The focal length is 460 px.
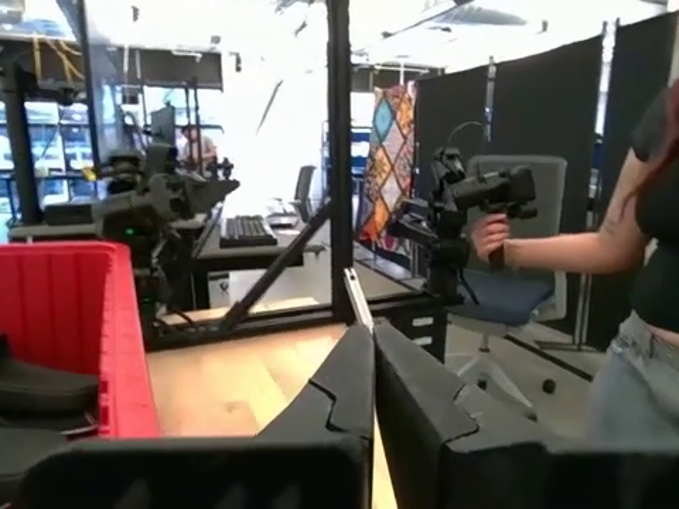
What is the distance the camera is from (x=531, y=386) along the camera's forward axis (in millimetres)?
2397

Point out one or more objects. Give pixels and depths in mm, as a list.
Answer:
- patterned hanging (388, 157): 3879 mm

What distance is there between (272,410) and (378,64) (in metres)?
4.34

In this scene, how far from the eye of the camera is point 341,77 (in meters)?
0.80

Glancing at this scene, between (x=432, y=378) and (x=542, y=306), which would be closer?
(x=432, y=378)

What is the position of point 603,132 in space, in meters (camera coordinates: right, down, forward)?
(1.227, -0.569, 2.154)

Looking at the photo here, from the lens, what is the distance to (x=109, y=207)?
2.120ft

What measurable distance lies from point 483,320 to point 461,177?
3.259ft

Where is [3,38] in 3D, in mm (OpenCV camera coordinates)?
(-3498, -2244, 4637)

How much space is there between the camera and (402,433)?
0.256 ft

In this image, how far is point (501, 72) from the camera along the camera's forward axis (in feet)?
8.82

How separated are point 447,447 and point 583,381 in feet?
9.22

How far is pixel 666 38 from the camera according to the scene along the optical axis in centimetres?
189.0

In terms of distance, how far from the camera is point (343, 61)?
79.6cm

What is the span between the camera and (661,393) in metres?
0.68

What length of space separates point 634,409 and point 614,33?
1997 millimetres

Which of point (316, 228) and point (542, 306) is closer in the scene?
point (316, 228)

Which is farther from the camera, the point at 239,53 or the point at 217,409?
the point at 239,53
